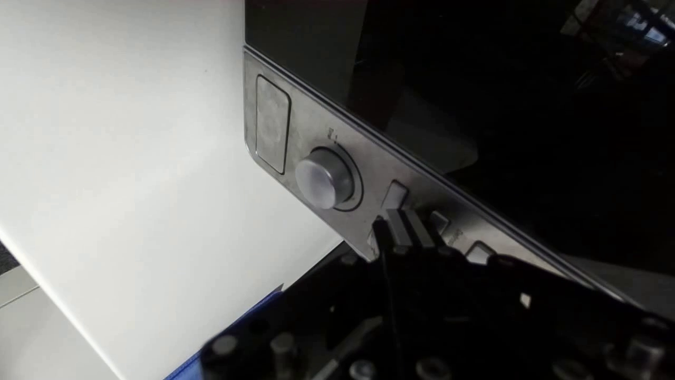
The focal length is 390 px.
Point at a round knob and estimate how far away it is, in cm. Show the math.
Pixel: (324, 178)
Edge pixels: (310, 154), (337, 204)
Size in pixels = √((337 - 310)² + (204 - 154)²) = 57 px
Real size ≈ 3.0 cm
Distance from the camera = focal length · real size / size in pixels = 390 · 3.0 / 57 = 20.5 cm
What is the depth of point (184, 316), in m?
0.381
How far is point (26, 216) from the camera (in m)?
0.189
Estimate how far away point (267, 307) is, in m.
0.100
